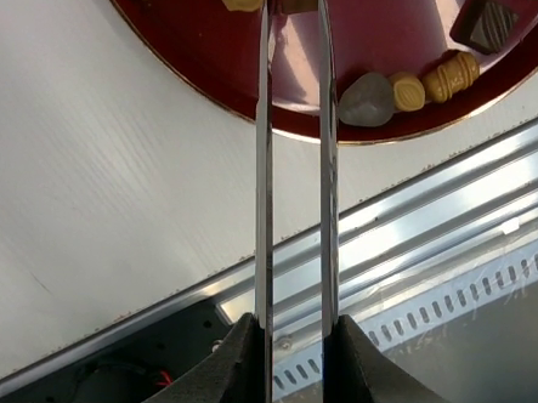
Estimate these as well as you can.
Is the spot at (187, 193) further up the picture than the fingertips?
yep

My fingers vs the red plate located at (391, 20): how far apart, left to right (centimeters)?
right 5.4 cm

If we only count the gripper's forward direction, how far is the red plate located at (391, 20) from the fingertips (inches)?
~8.0 in

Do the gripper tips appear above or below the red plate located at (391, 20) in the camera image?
below

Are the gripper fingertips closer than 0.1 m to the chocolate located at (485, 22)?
nope

